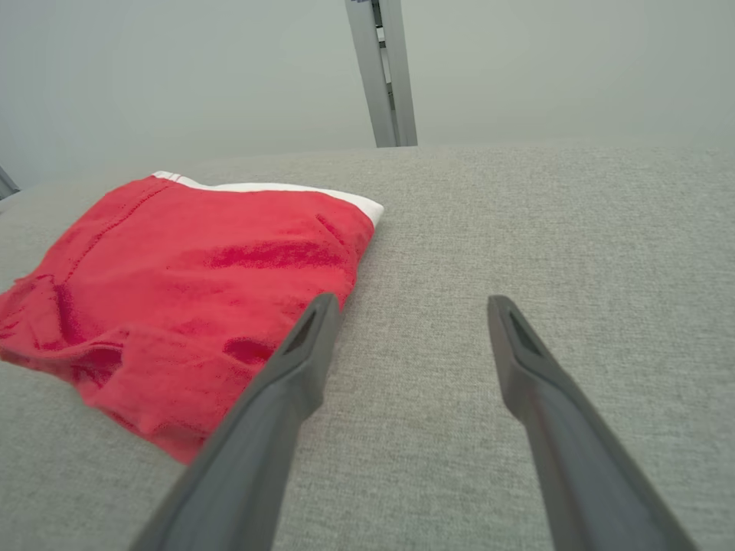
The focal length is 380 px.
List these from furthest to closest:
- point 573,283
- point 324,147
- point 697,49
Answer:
point 324,147 > point 697,49 > point 573,283

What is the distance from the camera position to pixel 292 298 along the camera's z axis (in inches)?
6.66

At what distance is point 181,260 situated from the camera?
0.182 metres

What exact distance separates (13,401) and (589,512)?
0.282 metres

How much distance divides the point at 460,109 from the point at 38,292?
59.6 centimetres

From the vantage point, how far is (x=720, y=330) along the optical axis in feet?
0.492

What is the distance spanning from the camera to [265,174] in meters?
0.367

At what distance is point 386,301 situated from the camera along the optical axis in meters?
0.202

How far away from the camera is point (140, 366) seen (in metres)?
0.129

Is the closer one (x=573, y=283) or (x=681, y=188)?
(x=573, y=283)

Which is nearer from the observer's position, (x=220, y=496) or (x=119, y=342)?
(x=220, y=496)

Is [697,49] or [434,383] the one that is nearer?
[434,383]

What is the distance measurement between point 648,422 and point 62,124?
3.585 ft

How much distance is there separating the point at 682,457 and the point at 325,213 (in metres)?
0.190

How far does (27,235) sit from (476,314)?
42.9cm

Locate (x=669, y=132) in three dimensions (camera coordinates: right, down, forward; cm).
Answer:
(46.8, -22.3, 53.9)

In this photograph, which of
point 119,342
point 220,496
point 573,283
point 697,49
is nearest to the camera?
point 220,496

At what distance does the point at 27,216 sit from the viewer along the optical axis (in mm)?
419

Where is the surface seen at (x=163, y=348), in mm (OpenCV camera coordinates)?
(-68, 25, 133)

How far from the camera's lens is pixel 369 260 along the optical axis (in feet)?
0.751

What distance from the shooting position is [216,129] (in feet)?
2.452

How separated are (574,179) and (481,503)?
0.225 meters

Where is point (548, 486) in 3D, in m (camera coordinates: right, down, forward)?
(0.032, 0.038, 0.064)
